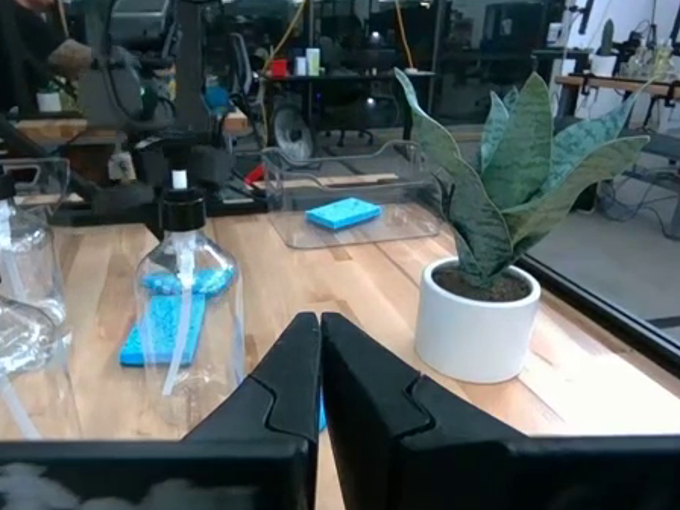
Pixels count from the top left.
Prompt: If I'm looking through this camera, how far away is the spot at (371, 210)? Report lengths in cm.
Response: 72.3cm

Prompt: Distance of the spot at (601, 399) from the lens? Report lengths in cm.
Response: 40.5cm

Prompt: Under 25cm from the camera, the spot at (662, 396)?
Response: no

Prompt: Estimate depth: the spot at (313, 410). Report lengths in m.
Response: 0.065m

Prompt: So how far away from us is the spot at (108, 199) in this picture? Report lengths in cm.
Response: 46.2cm

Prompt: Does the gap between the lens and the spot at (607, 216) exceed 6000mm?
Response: no

